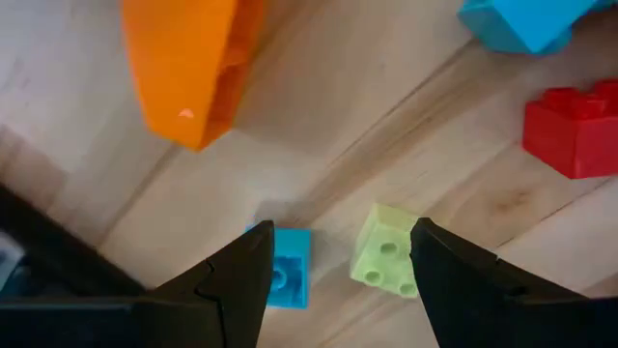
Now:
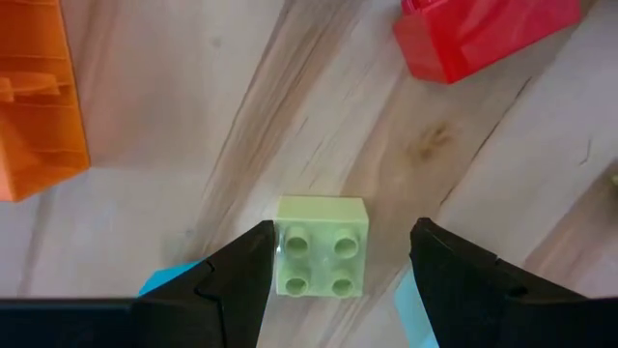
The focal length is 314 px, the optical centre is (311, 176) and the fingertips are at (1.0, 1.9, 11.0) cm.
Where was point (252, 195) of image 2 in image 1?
[355, 193]
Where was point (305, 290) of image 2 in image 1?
[378, 282]
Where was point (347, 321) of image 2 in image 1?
[379, 311]
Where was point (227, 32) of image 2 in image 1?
[394, 61]
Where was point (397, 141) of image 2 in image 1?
[484, 191]
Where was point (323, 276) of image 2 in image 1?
[396, 277]
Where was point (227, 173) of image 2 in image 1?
[340, 169]
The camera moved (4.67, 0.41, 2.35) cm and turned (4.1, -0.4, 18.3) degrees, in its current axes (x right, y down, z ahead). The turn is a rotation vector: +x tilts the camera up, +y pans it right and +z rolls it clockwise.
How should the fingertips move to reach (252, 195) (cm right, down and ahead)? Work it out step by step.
In image 1: (355, 193)
Lens distortion: small
With the camera's turn undone = (355, 193) rotated by (-4.1, 0.4, -18.3) degrees = (364, 200)
Parallax in x = 364 - 252 = 112 px
Pixels from centre = 364 - 311 = 53 px
Depth = (focal length · move right - pixels from centre · move ahead) / parallax = (314 · 4.67 - 53 · 2.35) / 112 = (1466.38 - 124.55) / 112 = 1341.83 / 112 = 12.0 cm
Right of the camera = (x - centre x) · depth / focal length = (252 - 311) · 12.0 / 314 = -2.3 cm
Down from the camera = (y - centre y) · depth / focal length = (195 - 176) · 12.0 / 314 = 0.7 cm
Offset = (right, down, depth) - fingertips = (-2.3, 0.7, 12.0) - (1.0, 1.9, 11.0) = (-3.3, -1.2, 1.0) cm
Between the fingers? maybe
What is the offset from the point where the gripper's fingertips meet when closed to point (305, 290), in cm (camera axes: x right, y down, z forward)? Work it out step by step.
In image 1: (378, 282)
Lens distortion: small
With the camera's turn undone = (378, 282) rotated by (-4.1, 0.4, -18.3) degrees = (416, 280)
Parallax in x = 416 - 305 = 111 px
Pixels from centre = 416 - 311 = 105 px
Depth = (focal length · move right - pixels from centre · move ahead) / parallax = (314 · 4.67 - 105 · 2.35) / 111 = (1466.38 - 246.75) / 111 = 1219.63 / 111 = 11.0 cm
Right of the camera = (x - centre x) · depth / focal length = (305 - 311) · 11.0 / 314 = -0.2 cm
Down from the camera = (y - centre y) · depth / focal length = (290 - 176) · 11.0 / 314 = 4.0 cm
Offset = (right, down, depth) - fingertips = (-0.2, 4.0, 11.0) - (1.0, 1.9, 11.0) = (-1.2, 2.1, 0.0) cm
Between the fingers? no
